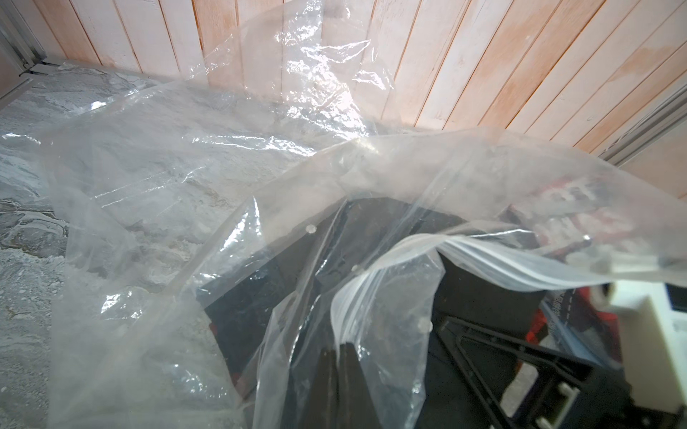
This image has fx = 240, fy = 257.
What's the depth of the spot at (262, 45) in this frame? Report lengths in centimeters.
40.6 centimeters

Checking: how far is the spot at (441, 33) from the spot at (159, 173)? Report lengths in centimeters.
46.8 centimeters

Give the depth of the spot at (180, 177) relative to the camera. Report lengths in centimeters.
31.6 centimeters

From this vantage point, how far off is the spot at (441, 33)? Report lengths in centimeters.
39.2 centimeters

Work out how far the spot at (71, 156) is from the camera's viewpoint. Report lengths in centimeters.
30.4 centimeters

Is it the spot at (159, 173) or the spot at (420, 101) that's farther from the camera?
the spot at (420, 101)

